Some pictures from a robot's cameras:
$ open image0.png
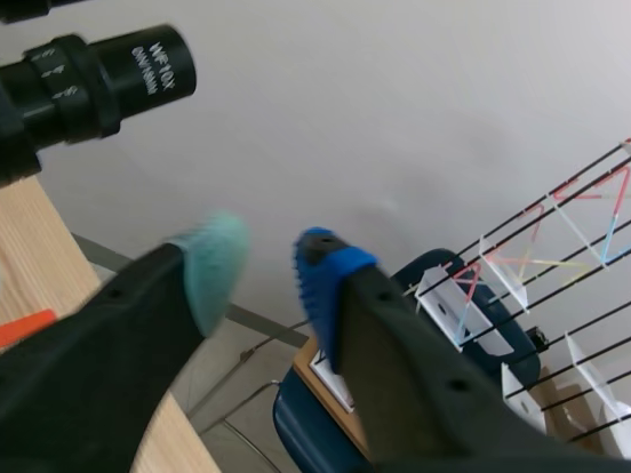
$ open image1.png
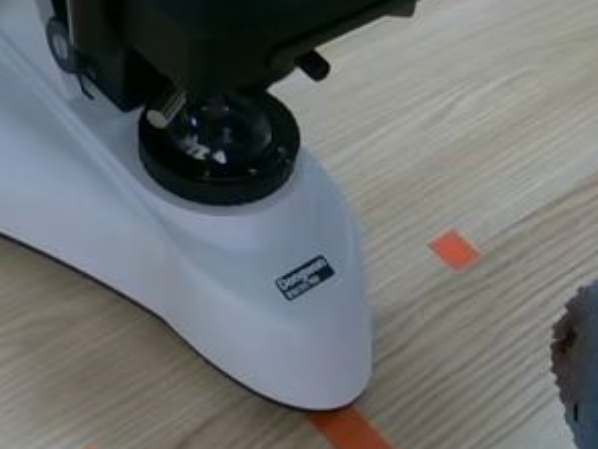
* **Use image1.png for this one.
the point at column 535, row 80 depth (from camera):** 52.4 centimetres.
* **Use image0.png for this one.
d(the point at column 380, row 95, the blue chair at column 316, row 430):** 76.6 centimetres.
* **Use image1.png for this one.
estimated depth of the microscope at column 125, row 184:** 31.2 centimetres.
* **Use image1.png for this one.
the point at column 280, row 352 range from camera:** 30.7 centimetres.
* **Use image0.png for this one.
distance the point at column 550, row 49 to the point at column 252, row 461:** 128.1 centimetres.
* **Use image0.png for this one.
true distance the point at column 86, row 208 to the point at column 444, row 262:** 96.0 centimetres.
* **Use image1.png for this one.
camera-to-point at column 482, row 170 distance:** 45.9 centimetres.
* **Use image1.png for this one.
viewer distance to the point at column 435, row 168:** 45.5 centimetres.
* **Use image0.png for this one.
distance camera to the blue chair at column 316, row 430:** 102.4 centimetres.
